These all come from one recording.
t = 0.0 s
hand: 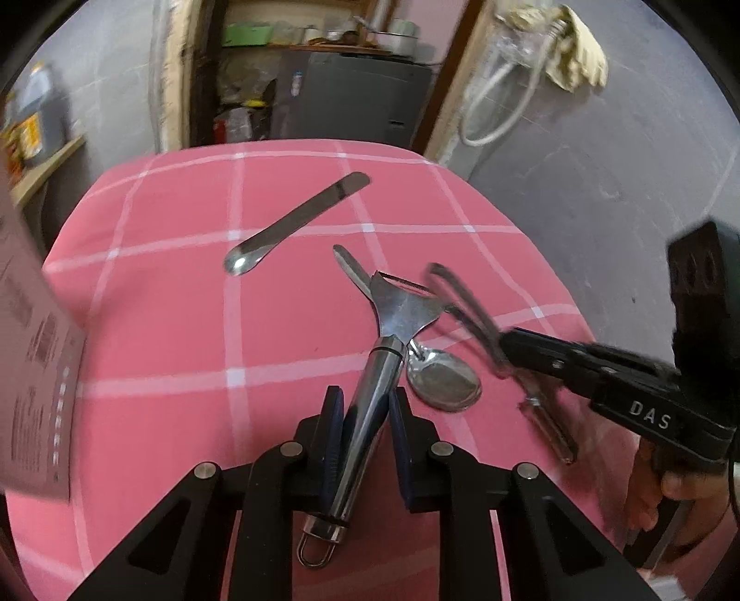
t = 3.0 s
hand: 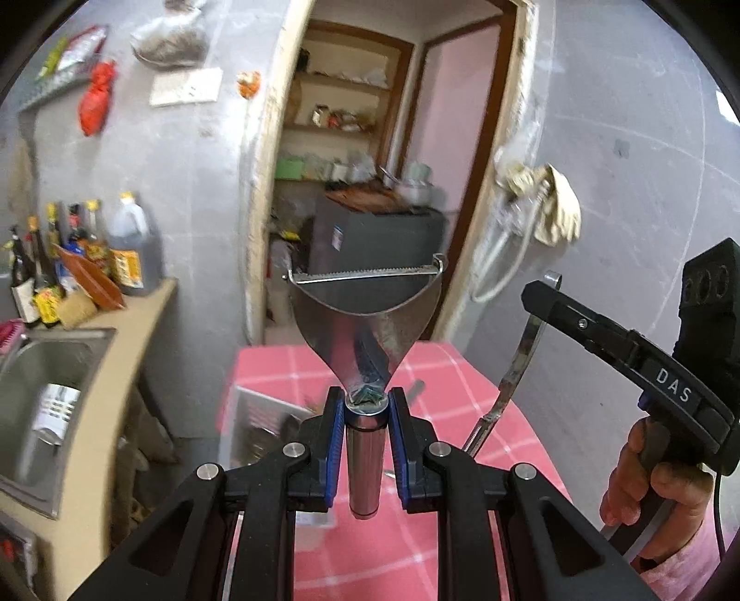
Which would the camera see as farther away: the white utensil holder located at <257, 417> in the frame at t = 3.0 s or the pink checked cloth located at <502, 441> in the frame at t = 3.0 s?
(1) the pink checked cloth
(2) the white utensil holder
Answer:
1
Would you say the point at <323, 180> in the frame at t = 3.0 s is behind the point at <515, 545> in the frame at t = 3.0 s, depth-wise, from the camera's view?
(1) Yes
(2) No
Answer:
1
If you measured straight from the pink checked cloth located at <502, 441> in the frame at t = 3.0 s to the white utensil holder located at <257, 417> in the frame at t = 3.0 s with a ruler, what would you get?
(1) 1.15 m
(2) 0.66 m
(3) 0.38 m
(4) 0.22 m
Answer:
3
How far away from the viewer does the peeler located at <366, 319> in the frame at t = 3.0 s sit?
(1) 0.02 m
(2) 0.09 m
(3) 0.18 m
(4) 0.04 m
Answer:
2
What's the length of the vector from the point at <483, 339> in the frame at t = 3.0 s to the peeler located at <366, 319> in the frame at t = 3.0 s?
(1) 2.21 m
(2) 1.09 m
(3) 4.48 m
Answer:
2
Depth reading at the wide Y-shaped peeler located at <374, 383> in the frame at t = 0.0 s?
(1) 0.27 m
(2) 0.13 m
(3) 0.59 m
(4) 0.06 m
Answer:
2
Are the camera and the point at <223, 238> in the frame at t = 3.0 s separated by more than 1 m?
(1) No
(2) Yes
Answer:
1
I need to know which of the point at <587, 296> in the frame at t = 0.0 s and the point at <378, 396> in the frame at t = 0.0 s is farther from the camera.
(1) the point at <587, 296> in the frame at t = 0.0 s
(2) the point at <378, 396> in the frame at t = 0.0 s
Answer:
1
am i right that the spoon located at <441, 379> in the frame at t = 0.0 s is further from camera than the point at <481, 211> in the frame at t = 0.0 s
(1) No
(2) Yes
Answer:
1
